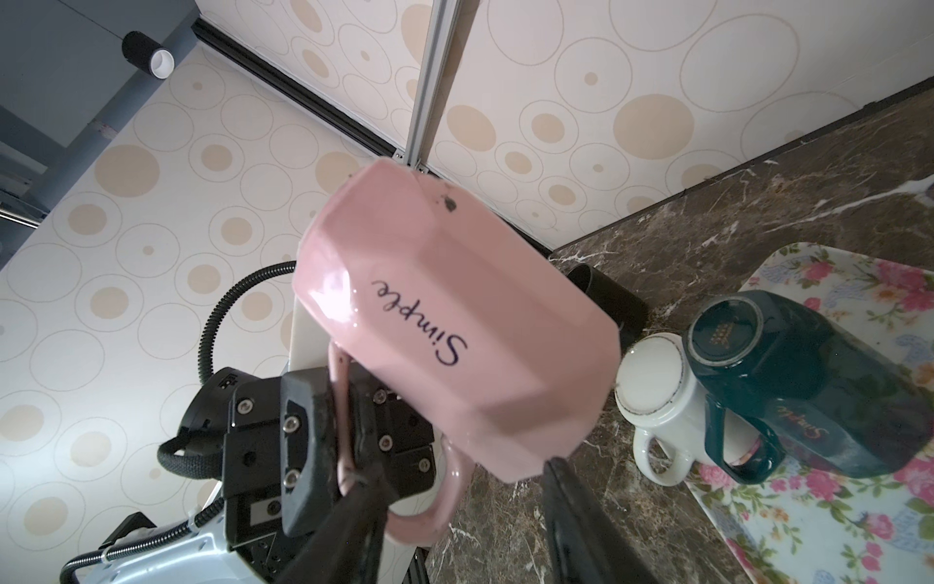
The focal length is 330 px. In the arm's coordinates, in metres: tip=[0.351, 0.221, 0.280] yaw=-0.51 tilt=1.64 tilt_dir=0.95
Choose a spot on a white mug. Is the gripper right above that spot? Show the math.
White mug: at (652, 394)
Spot straight below the gripper: below the picture
Offset right in the picture ≈ 0.011 m
Offset up in the picture ≈ 0.157 m
Picture right, in the arm's axes = (cos(yaw), sin(yaw)) = (cos(-0.51), sin(-0.51)) = (0.873, -0.488)
Picture up, in the arm's axes = (-sin(yaw), cos(yaw)) = (0.488, 0.873)
Move = offset right × picture right + offset up × picture up = 0.011 × (0.873, -0.488) + 0.157 × (0.488, 0.873) = (0.086, 0.132) m
Target = tip + move = (0.351, 0.221) + (0.086, 0.132) = (0.437, 0.353) m
Distance to move = √(0.086² + 0.132²) = 0.158 m
Lined up (within 0.02 m)? 0.158 ≥ 0.02, so no
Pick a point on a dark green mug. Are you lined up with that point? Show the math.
Dark green mug: at (809, 378)
Spot straight below the gripper: below the picture
Offset right in the picture ≈ 0.082 m
Offset up in the picture ≈ 0.080 m
Picture right, in the arm's axes = (cos(yaw), sin(yaw)) = (cos(-0.51), sin(-0.51)) = (0.873, -0.488)
Picture up, in the arm's axes = (-sin(yaw), cos(yaw)) = (0.488, 0.873)
Move = offset right × picture right + offset up × picture up = 0.082 × (0.873, -0.488) + 0.080 × (0.488, 0.873) = (0.111, 0.030) m
Target = tip + move = (0.351, 0.221) + (0.111, 0.030) = (0.462, 0.251) m
Distance to move = √(0.111² + 0.030²) = 0.115 m
Lined up (within 0.02 m)? 0.115 ≥ 0.02, so no
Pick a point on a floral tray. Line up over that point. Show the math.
Floral tray: at (809, 505)
Spot straight below the gripper: below the picture
Offset right in the picture ≈ 0.023 m
Offset up in the picture ≈ 0.088 m
Picture right, in the arm's axes = (cos(yaw), sin(yaw)) = (cos(-0.51), sin(-0.51)) = (0.873, -0.488)
Picture up, in the arm's axes = (-sin(yaw), cos(yaw)) = (0.488, 0.873)
Move = offset right × picture right + offset up × picture up = 0.023 × (0.873, -0.488) + 0.088 × (0.488, 0.873) = (0.063, 0.066) m
Target = tip + move = (0.351, 0.221) + (0.063, 0.066) = (0.414, 0.287) m
Distance to move = √(0.063² + 0.066²) = 0.091 m
Lined up before the move (within 0.02 m)? 0.091 ≥ 0.02, so no
